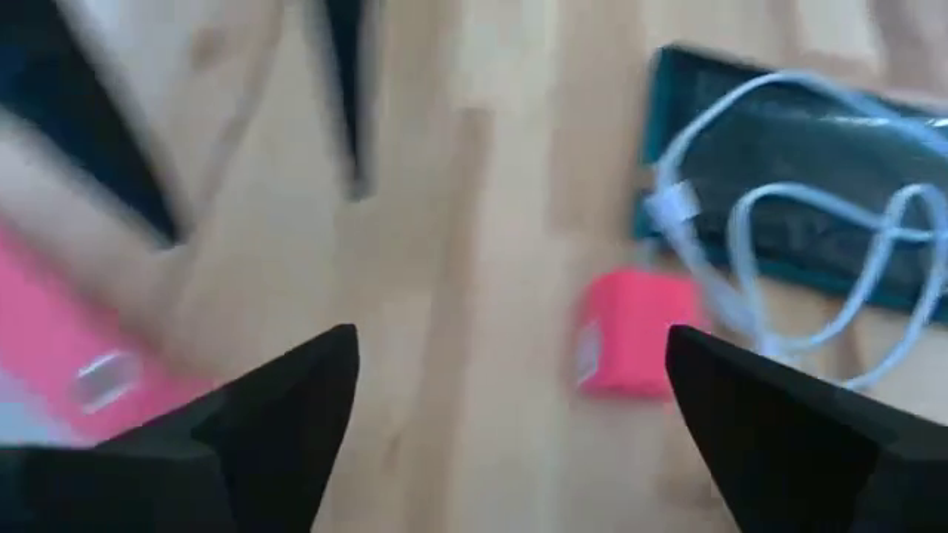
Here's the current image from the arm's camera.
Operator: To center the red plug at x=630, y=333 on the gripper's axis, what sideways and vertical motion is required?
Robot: right: 4.2 cm / down: 2.2 cm
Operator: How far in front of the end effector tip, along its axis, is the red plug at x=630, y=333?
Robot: 4.6 cm
